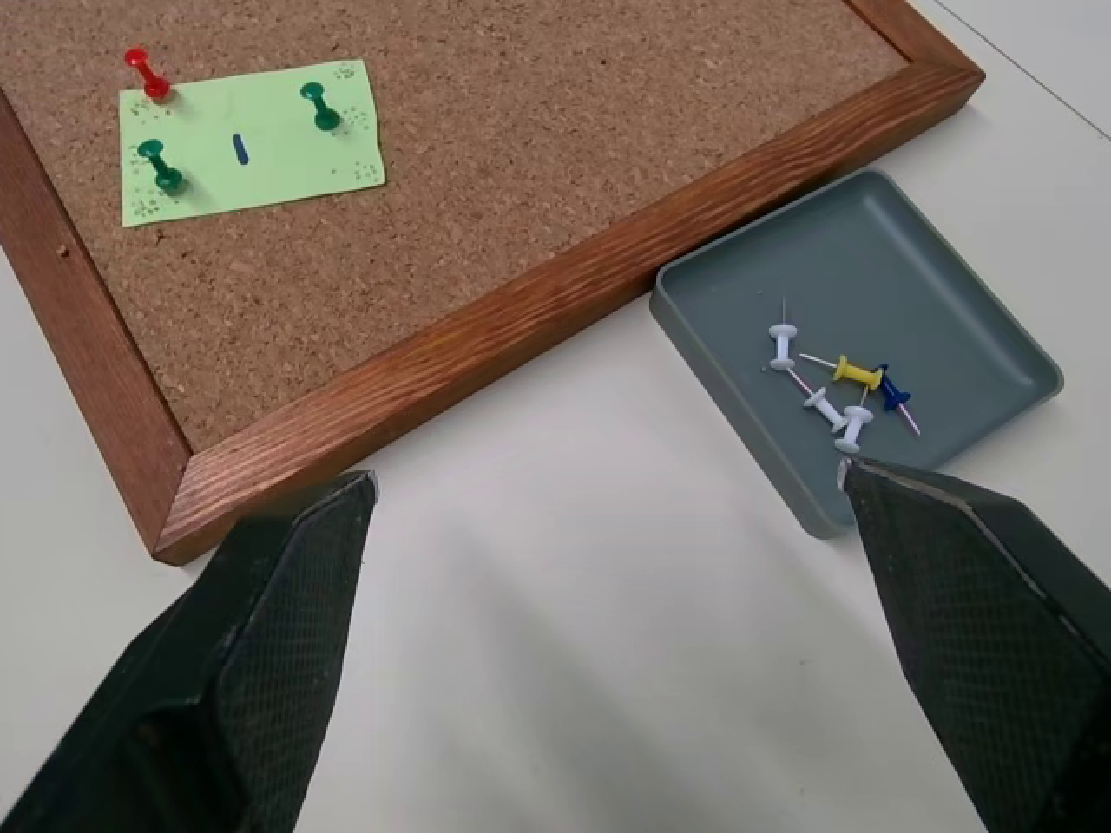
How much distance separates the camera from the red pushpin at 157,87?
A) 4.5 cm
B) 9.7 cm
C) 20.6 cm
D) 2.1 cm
C)
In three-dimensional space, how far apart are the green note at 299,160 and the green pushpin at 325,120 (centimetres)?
1.6 cm
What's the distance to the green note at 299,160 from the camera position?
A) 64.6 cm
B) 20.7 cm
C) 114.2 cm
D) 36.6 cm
B)
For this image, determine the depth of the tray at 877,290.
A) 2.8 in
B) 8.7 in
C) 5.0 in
B)
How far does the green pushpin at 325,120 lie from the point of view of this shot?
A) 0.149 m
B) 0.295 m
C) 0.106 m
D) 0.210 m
D)
